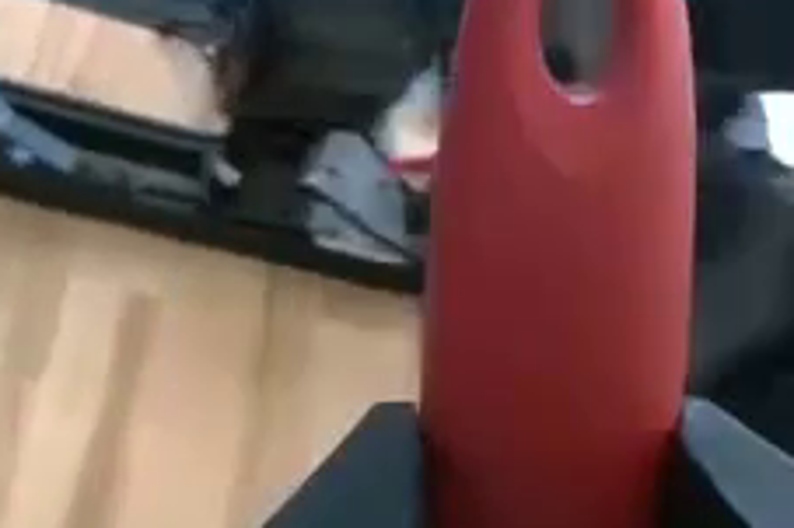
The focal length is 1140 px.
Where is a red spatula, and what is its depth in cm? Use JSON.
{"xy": [564, 166], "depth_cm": 9.0}
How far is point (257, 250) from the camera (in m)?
0.630
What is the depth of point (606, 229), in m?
0.091
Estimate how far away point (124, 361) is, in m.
0.550
